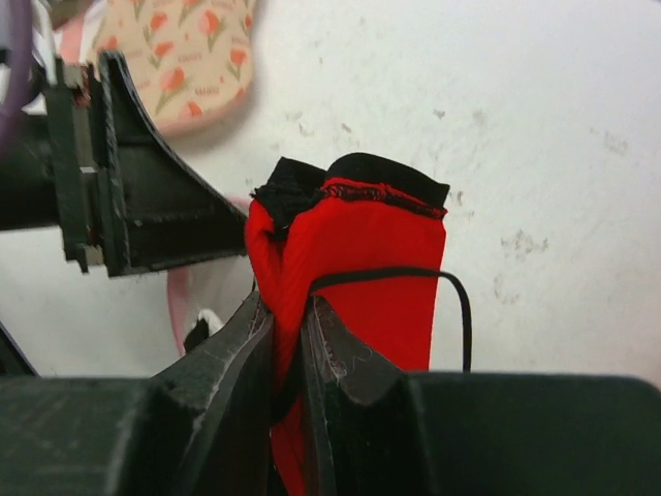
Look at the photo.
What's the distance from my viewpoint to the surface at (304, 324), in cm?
~11.9 cm

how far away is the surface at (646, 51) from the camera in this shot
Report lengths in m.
~0.481 m

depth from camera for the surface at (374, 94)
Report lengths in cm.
~46.1 cm

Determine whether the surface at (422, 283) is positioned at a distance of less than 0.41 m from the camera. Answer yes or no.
Yes

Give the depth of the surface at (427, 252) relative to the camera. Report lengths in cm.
~17.7 cm

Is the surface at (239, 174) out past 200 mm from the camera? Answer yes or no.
Yes

